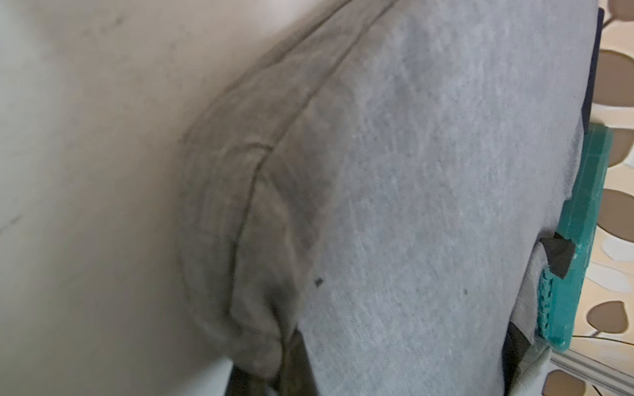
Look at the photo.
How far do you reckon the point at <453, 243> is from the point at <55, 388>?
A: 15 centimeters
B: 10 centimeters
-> A
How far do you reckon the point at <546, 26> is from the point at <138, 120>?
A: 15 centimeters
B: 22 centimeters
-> B
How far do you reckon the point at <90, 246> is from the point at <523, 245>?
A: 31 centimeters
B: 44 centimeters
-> A
